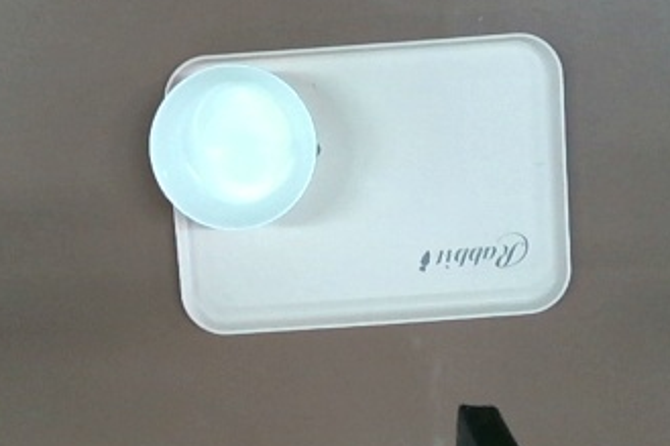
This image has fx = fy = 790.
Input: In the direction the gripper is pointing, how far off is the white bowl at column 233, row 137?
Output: 0.436 meters
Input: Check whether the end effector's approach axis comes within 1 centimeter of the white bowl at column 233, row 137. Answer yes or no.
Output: No
